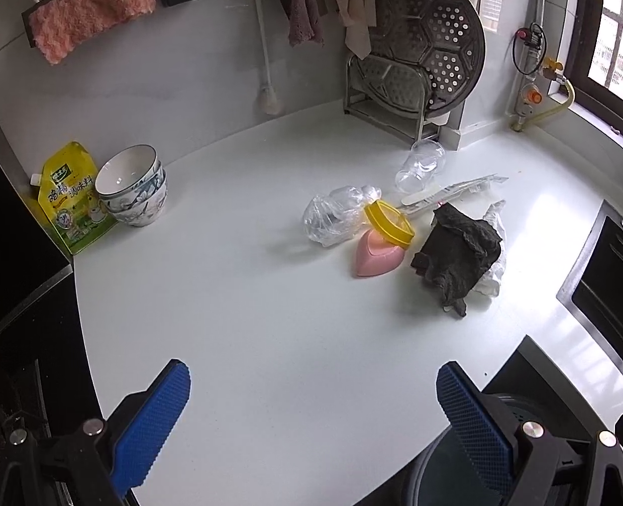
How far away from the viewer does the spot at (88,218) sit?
43.6 centimeters
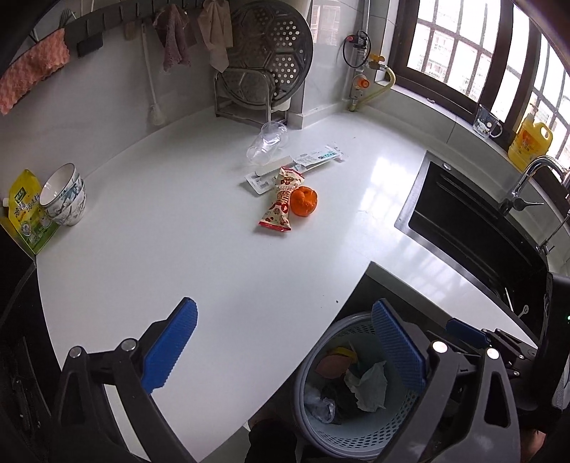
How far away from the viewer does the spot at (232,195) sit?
37.3 centimeters
